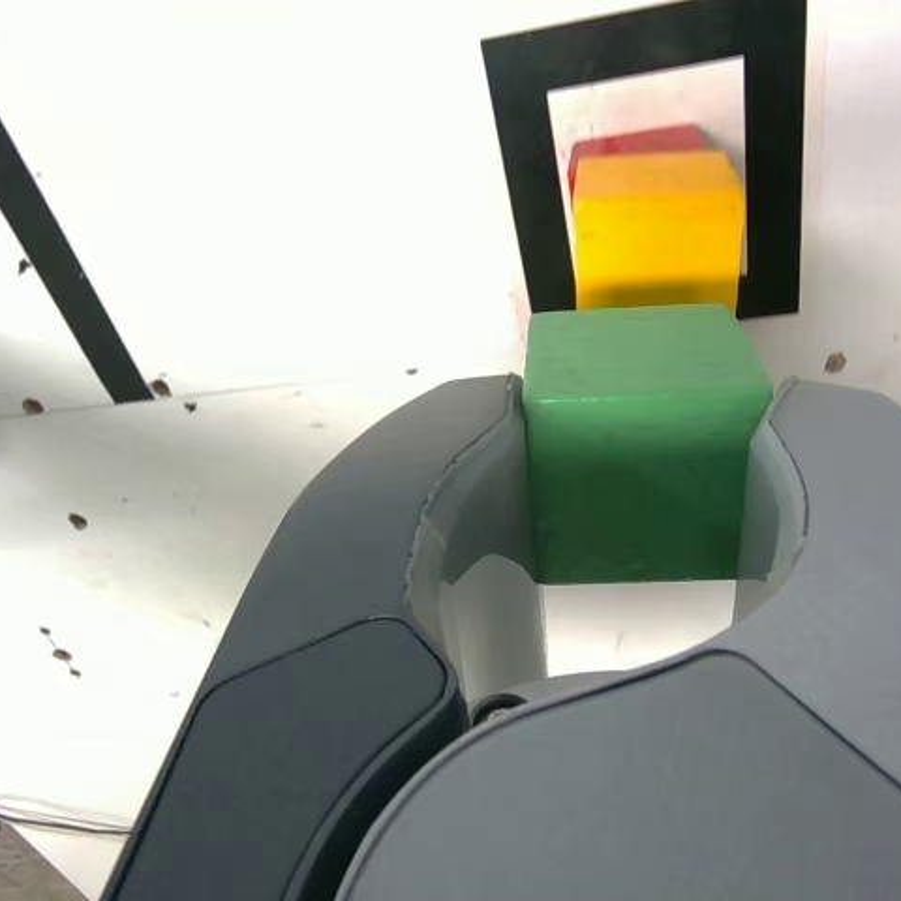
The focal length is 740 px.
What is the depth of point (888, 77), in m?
0.223
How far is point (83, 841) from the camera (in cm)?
56.2
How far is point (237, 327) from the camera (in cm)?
29.2
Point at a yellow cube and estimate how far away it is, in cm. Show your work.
Location: (659, 216)
Edge pixels: (575, 229), (744, 229)
Size in the image = 744 - 575 = 169 px
Real size ≈ 3.9 cm
Depth = focal length * real size / size in the image = 740 * 3.9 / 169 = 17.1 cm
